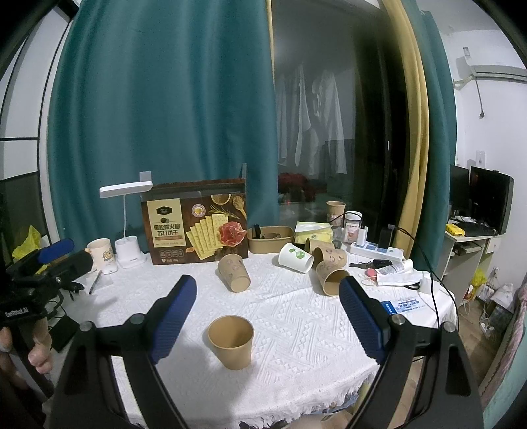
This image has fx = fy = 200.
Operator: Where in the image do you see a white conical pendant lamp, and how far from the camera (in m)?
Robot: No white conical pendant lamp in view
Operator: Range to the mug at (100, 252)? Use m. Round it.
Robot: 0.51 m
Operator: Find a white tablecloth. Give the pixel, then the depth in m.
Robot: (296, 317), 0.41 m
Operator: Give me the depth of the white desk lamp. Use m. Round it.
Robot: 0.59 m
